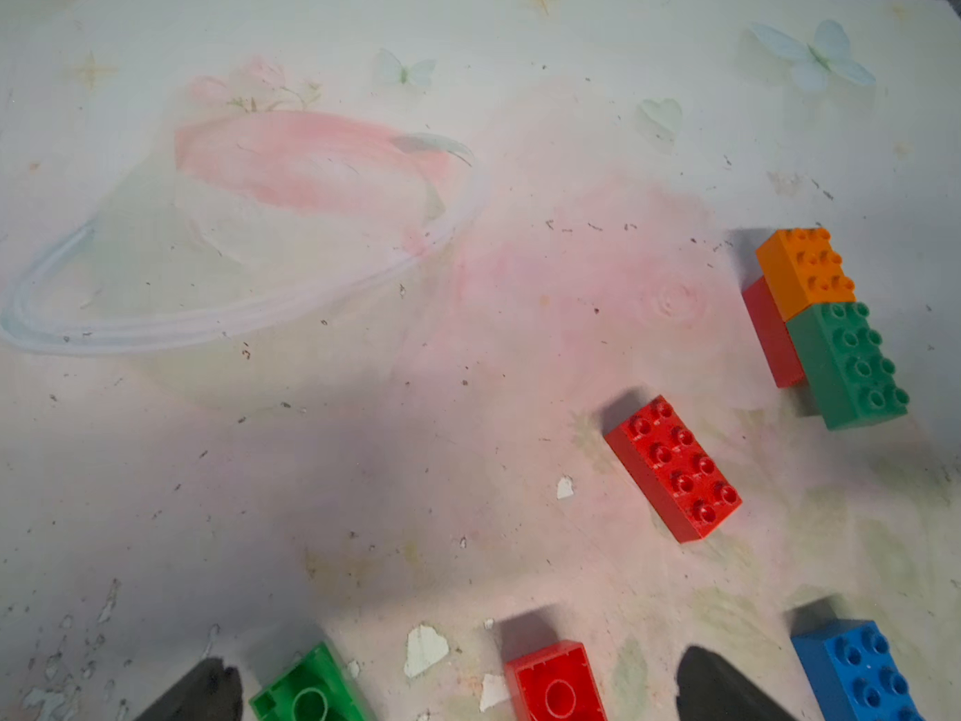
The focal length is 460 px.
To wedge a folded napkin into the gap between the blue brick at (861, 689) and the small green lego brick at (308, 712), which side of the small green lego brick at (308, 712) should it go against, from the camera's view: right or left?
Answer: Right.
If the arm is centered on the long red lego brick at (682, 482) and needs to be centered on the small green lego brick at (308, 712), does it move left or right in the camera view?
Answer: Left.
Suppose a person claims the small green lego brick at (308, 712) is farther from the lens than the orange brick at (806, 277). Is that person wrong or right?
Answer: Wrong.
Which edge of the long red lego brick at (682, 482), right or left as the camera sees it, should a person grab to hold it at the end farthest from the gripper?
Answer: Right.
